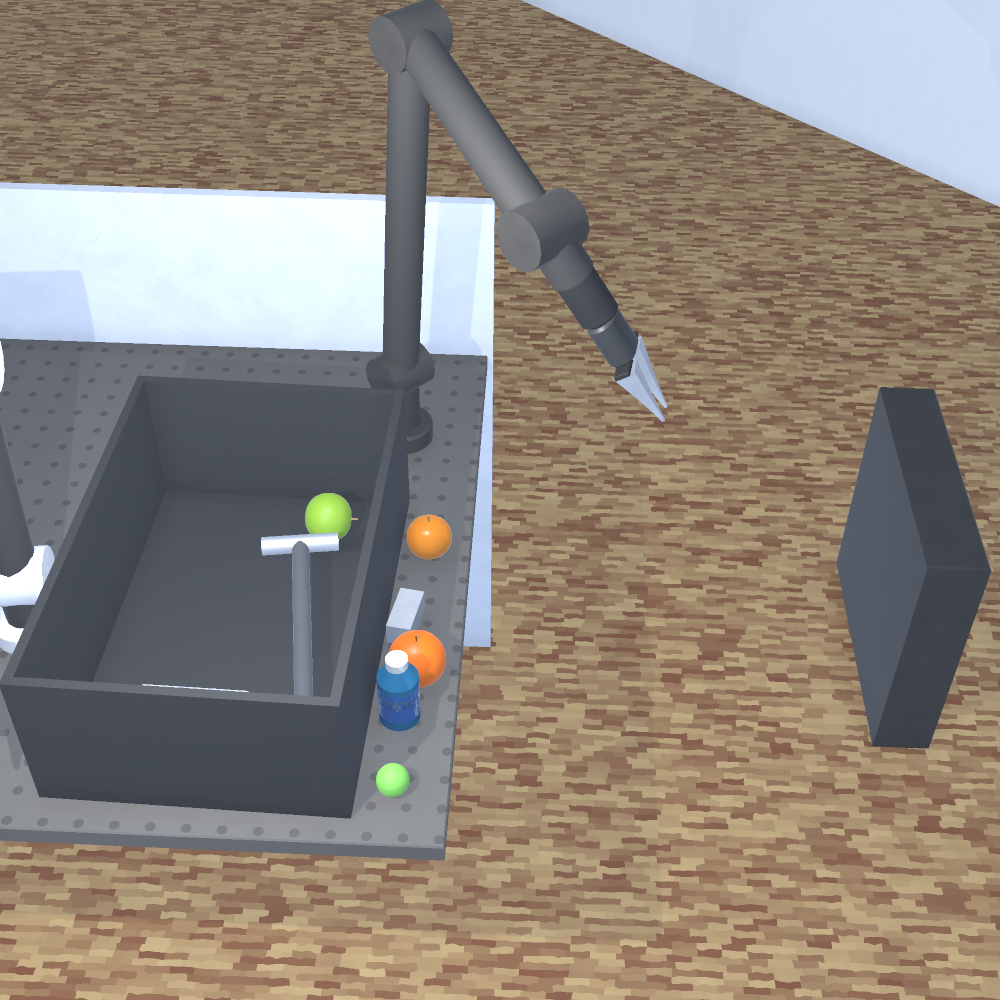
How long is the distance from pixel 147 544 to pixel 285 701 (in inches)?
23.73

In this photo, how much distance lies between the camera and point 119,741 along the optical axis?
1.652 metres

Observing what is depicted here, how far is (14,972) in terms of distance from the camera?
240.3 centimetres

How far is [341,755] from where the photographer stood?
163.8cm

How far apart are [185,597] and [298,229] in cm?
67.9

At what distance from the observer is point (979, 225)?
14.181 ft

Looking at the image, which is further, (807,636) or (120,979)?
(807,636)

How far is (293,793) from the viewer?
1697 millimetres

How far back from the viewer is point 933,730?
9.004 ft

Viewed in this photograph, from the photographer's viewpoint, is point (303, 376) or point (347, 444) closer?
point (347, 444)

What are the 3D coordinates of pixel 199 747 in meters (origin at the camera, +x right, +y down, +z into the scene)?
(-0.362, 0.298, 1.648)

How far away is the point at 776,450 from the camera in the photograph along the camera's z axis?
137.32 inches

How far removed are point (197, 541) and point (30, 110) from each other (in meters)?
3.325

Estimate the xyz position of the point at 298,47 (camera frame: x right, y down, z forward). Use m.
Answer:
(-0.772, -1.735, 5.250)

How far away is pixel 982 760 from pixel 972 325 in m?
1.581

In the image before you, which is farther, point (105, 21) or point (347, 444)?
point (105, 21)

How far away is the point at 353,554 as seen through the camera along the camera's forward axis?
2.072m
